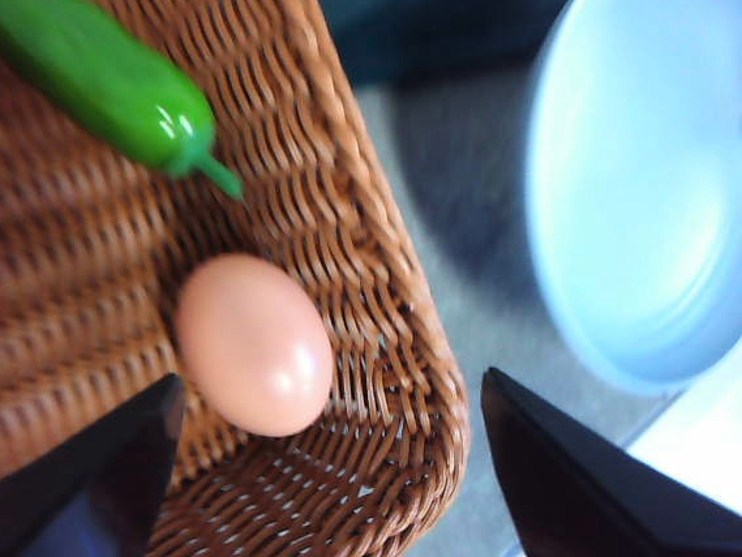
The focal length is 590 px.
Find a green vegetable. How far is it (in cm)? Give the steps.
Location: (76, 56)
Edge pixels: (49, 97), (112, 17)
Size in pixels = sqrt((112 - 49)**2 + (97 - 17)**2) = 102 px
Real size ~ 3.0 cm
Depth = focal length * real size / size in pixels = 590 * 3.0 / 102 = 17.4 cm
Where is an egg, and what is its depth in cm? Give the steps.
Location: (252, 345)
Edge pixels: (193, 272), (316, 419)
Size in pixels = sqrt((316 - 193)**2 + (419 - 272)**2) = 192 px
Real size ~ 6.0 cm
Depth = focal length * real size / size in pixels = 590 * 6.0 / 192 = 18.4 cm
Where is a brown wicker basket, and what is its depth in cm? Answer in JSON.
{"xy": [352, 206], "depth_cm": 19.3}
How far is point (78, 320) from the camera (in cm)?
18.7
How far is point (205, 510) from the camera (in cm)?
19.2
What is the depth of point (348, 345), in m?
0.20
